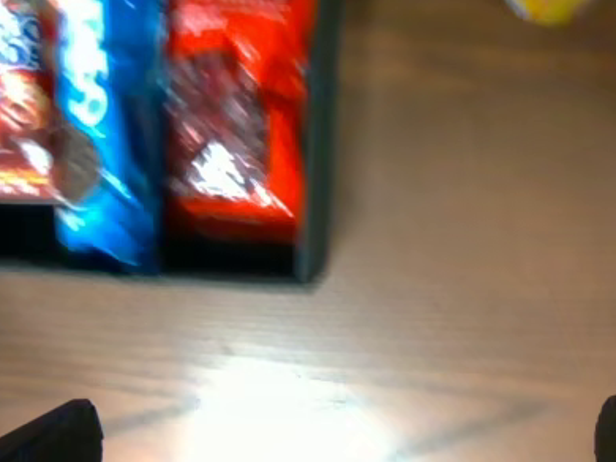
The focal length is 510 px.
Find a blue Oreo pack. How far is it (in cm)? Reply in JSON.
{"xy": [112, 2], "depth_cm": 22.1}
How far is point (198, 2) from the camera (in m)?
0.25
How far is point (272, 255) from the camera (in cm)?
28.3
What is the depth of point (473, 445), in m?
0.29
